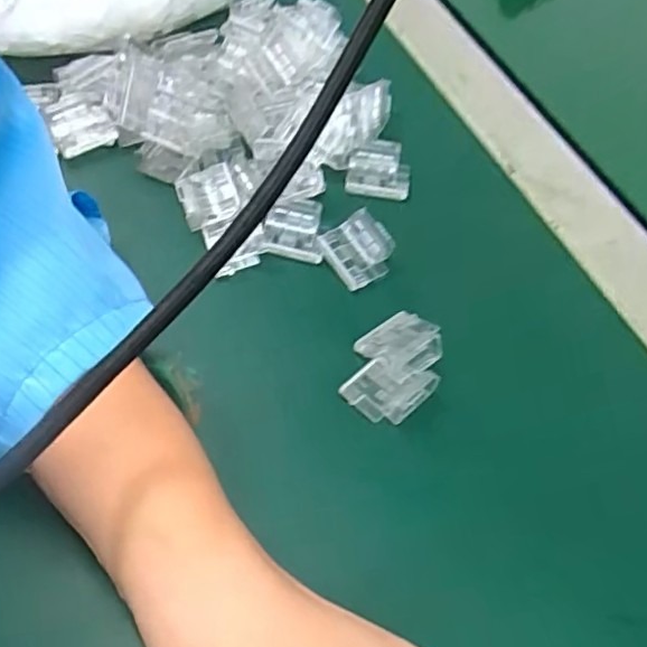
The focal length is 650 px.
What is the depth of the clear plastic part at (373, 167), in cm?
30.6
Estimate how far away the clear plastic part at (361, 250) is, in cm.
28.1
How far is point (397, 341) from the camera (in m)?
0.26
